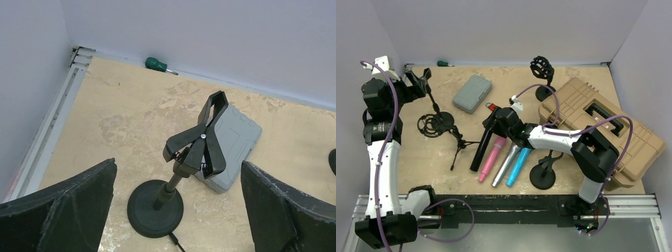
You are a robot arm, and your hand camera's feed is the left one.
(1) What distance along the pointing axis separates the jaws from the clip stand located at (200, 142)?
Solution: 3.3 cm
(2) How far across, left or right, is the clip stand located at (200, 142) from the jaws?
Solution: Right by 1.6 cm
